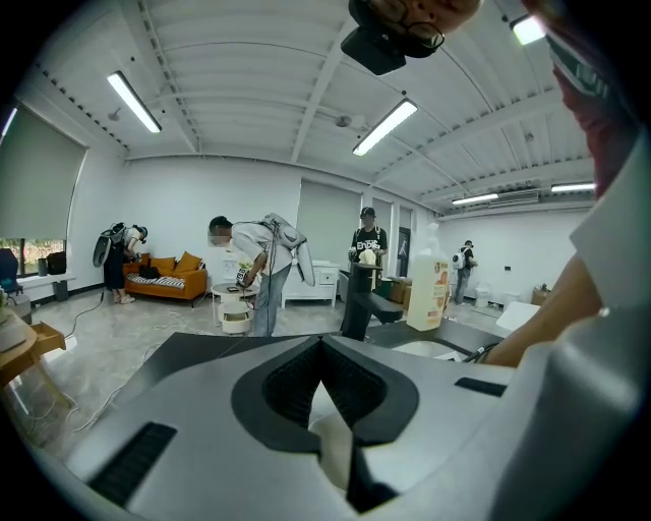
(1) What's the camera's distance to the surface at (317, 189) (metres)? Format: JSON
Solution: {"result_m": 2.94}
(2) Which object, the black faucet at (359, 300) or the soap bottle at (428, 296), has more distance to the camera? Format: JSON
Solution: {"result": "soap bottle"}
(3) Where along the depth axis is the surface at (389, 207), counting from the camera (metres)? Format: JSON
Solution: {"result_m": 3.61}
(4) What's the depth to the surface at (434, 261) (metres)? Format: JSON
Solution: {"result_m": 0.33}
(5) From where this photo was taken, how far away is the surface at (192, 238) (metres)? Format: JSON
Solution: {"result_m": 2.20}
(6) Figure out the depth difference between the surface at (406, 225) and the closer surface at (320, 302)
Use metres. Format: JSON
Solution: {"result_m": 1.14}
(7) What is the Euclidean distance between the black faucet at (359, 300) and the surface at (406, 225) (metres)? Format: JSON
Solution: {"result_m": 4.45}
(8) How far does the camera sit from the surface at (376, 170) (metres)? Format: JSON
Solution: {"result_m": 2.79}
